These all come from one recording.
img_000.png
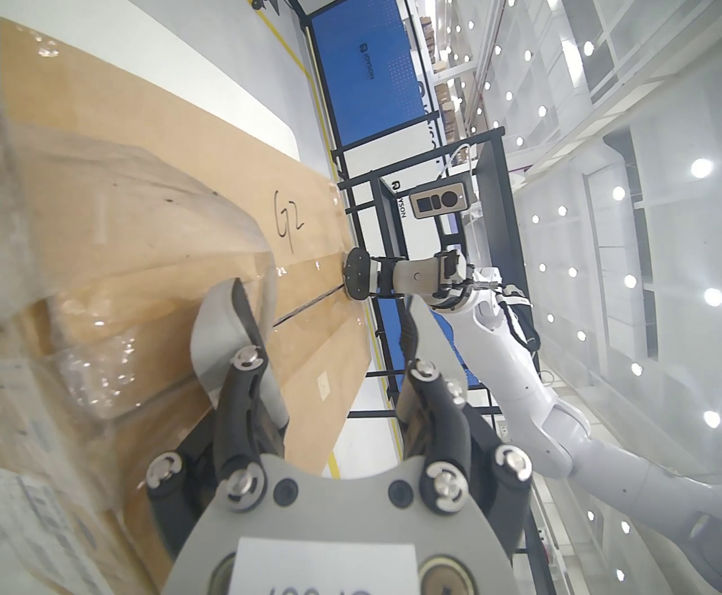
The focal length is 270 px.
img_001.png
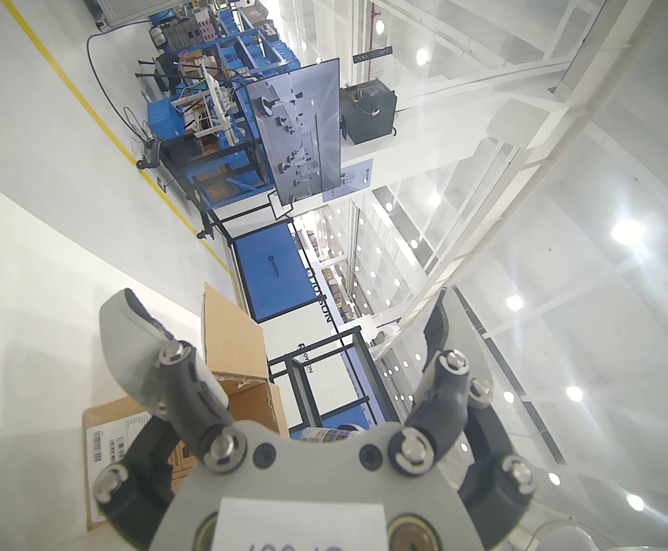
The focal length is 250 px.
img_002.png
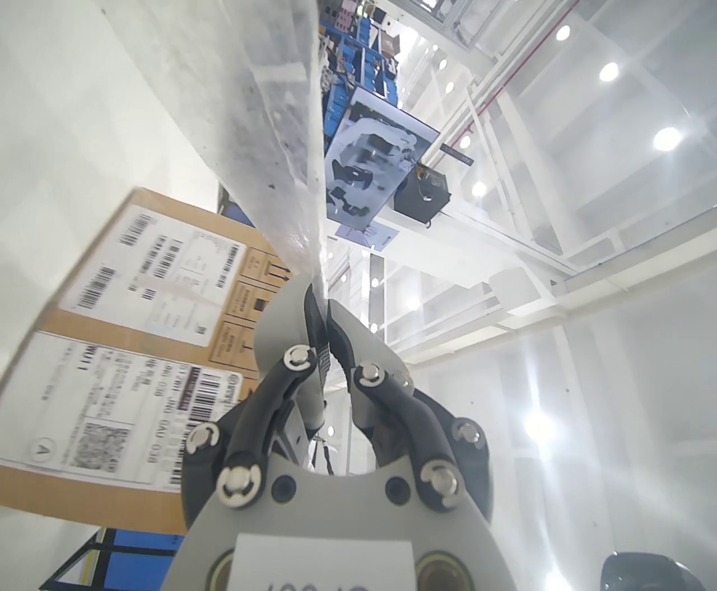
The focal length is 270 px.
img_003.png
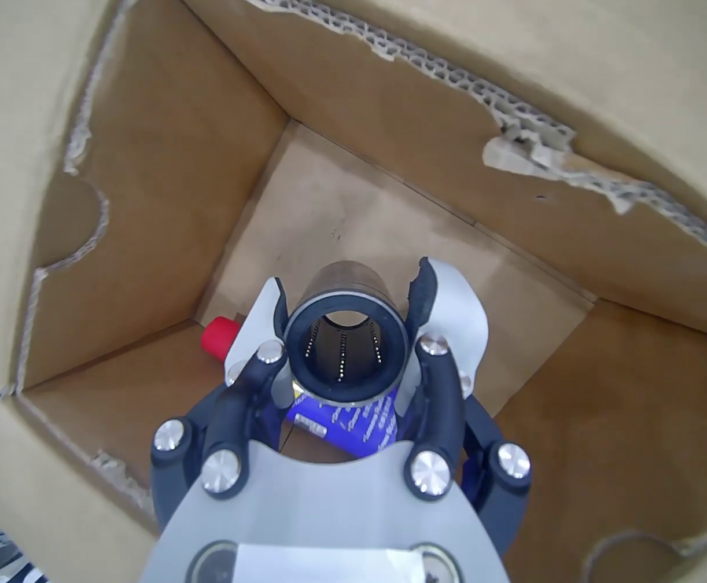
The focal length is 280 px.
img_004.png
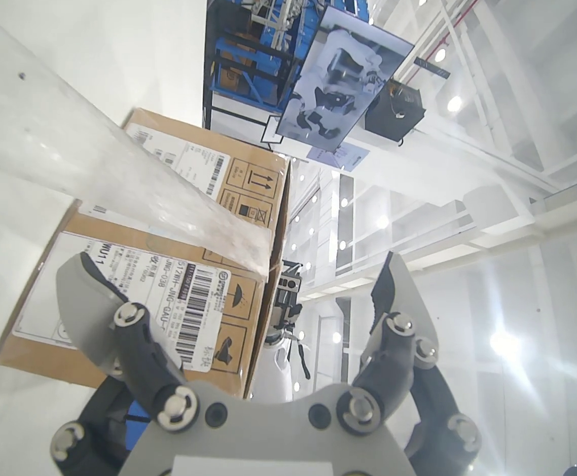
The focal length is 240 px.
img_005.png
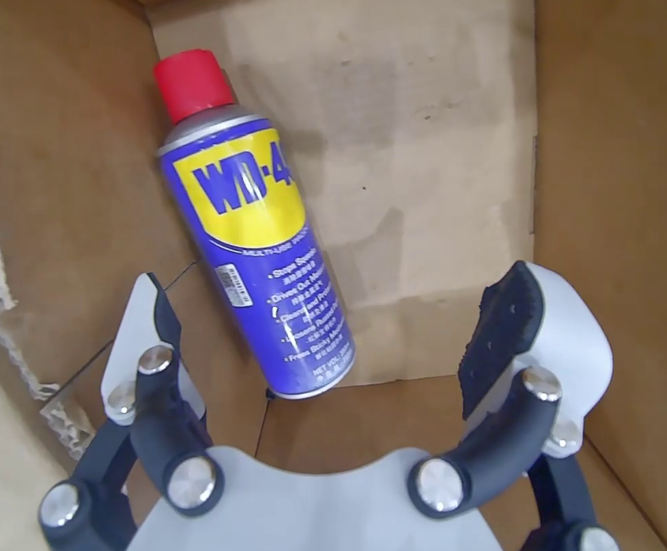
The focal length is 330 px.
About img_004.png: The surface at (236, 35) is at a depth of 7.5 ft.
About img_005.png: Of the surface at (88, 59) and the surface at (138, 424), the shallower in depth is the surface at (138, 424).
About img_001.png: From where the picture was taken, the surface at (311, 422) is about 3.5 ft away.
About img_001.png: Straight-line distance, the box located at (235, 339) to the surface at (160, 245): 6.3 ft.
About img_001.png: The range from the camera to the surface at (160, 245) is 6.4 ft.
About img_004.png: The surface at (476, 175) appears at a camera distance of 12.5 ft.
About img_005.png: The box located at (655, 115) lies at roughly 0.4 ft from the camera.
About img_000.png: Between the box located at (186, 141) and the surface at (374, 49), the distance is 11.8 ft.
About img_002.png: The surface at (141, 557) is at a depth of 3.0 ft.
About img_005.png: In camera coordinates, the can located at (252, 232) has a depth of 0.5 ft.
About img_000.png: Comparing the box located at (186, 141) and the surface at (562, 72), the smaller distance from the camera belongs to the box located at (186, 141).
